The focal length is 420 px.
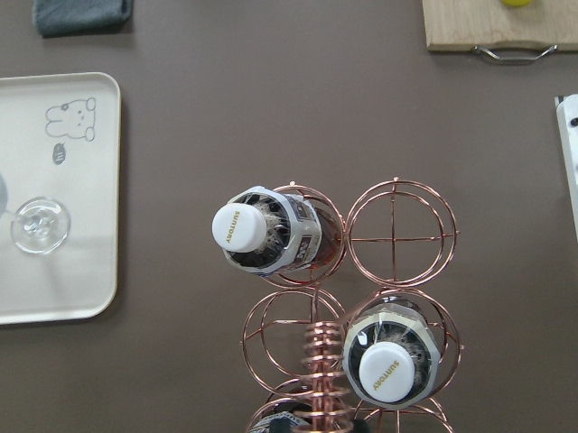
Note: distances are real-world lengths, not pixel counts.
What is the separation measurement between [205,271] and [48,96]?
12.42 inches

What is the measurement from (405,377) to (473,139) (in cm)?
37.7

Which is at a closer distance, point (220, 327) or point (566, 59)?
point (220, 327)

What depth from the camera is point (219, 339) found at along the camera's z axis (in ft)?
1.61

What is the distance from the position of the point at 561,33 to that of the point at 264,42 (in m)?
0.39

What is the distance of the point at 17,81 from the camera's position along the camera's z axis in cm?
54.8

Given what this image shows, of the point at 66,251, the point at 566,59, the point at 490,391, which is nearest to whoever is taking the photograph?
the point at 490,391

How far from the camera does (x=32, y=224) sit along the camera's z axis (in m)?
0.51

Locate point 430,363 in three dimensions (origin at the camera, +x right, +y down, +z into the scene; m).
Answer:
(0.089, 0.092, 0.266)

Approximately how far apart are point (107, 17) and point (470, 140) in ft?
1.65

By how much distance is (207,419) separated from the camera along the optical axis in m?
0.47

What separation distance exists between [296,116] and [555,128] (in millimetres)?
330

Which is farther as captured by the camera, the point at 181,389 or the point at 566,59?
the point at 566,59

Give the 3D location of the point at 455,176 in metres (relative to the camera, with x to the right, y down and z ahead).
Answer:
(0.205, -0.053, 0.519)

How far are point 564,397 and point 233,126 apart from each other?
1.653 ft

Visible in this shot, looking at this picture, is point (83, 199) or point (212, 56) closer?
point (83, 199)

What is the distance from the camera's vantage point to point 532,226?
50.7cm

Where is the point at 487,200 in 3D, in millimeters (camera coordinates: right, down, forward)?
(241, -22, 513)

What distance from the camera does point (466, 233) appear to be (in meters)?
0.50

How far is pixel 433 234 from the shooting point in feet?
1.66

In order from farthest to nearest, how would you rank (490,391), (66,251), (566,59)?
(566,59) → (66,251) → (490,391)

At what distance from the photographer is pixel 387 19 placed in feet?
1.87

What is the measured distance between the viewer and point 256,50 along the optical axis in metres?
0.56
